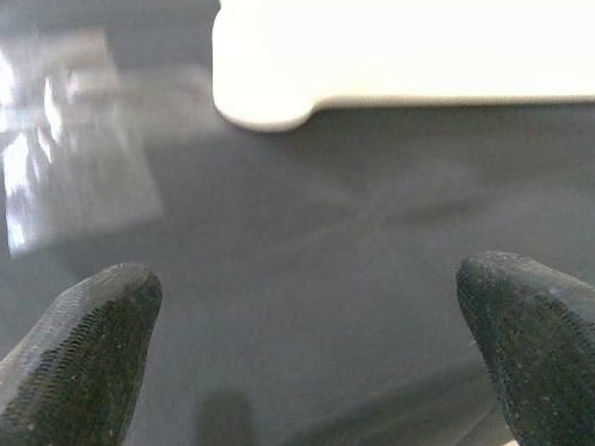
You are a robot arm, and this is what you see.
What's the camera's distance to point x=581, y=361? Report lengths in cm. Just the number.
6.6
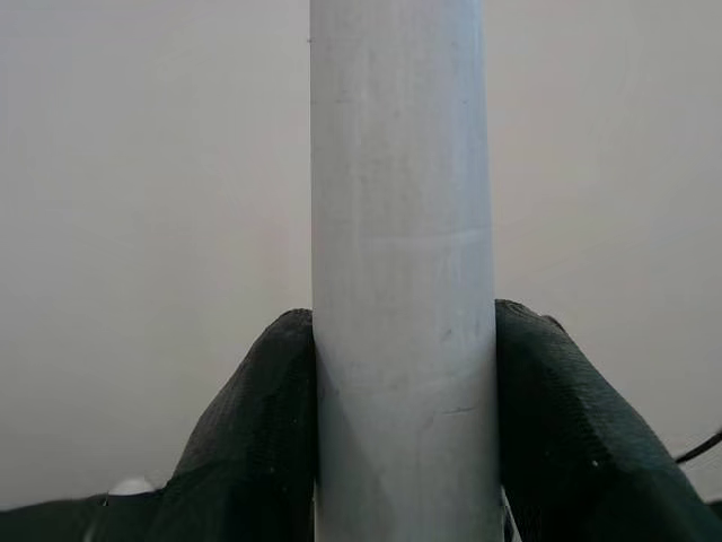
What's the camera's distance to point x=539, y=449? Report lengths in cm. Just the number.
6.7
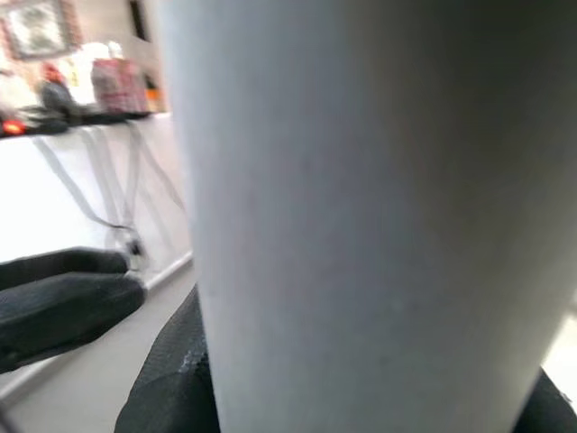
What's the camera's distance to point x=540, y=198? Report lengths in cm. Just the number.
4.6
